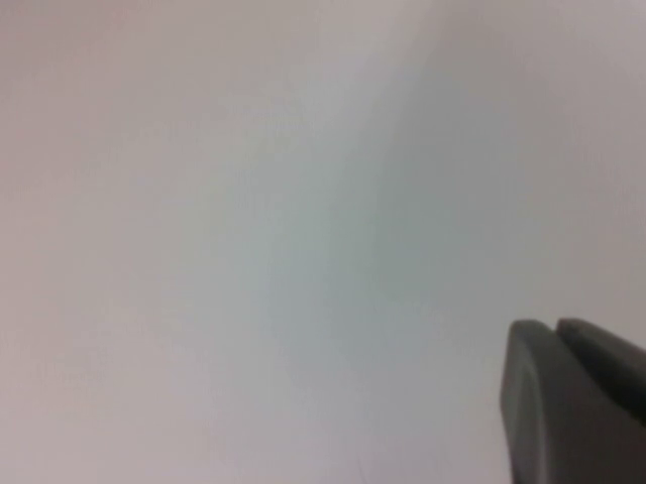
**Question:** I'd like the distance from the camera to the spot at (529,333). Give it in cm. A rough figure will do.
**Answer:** I'd say 11 centimetres.

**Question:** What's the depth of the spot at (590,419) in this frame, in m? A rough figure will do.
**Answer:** Maybe 0.08 metres.

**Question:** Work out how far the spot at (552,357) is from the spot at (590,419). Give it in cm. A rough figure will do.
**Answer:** ~2 centimetres

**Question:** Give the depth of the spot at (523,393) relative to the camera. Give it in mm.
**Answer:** Looks like 105 millimetres.

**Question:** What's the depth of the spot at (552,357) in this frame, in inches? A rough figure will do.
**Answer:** The spot at (552,357) sits about 4 inches away.

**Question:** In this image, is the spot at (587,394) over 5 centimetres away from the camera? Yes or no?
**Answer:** yes

